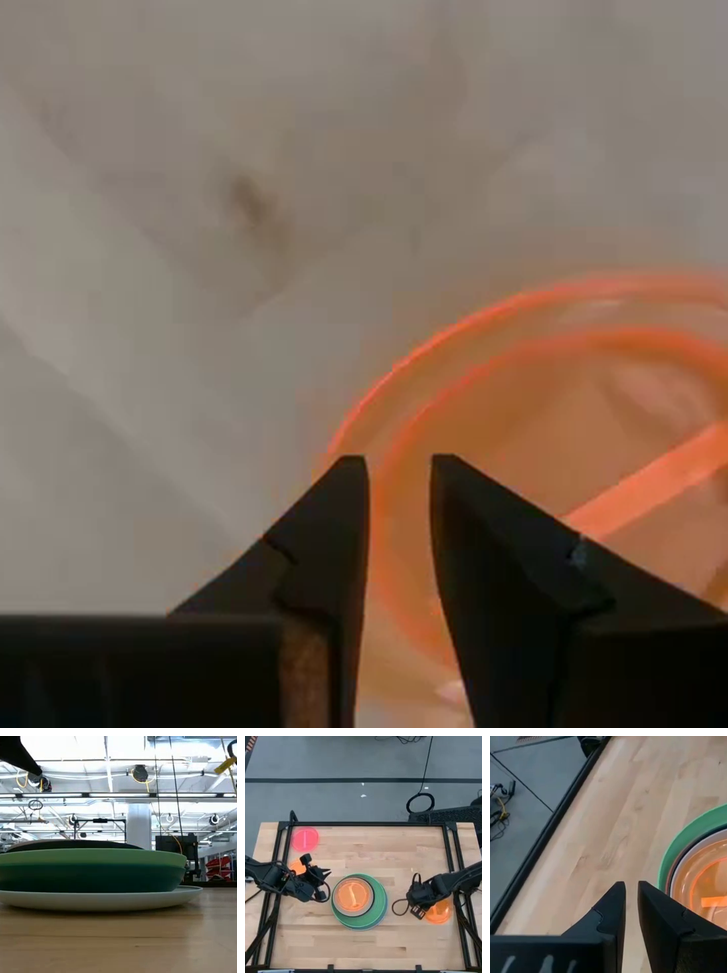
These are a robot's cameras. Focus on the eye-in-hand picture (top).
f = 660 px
Query: How far are the tips of the gripper jaws from the loose orange plate at [635, 481]? A rough figure will do.
Result: ~97 mm.
